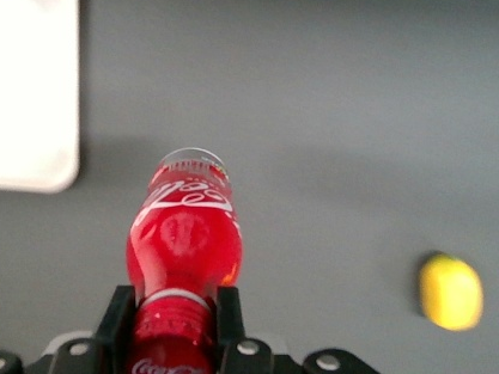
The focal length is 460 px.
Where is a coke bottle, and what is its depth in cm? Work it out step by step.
Position in the image: (183, 244)
Opposite edges: (129, 277), (235, 278)
Span in pixels = sqrt((235 - 129)**2 + (278 - 277)**2) = 106 px
Physical span ~ 4.0 cm
Depth = focal length * physical span / span in pixels = 460 * 4.0 / 106 = 17.4 cm
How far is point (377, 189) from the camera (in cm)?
47.5
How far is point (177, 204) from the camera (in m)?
0.19
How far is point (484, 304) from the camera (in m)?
0.51
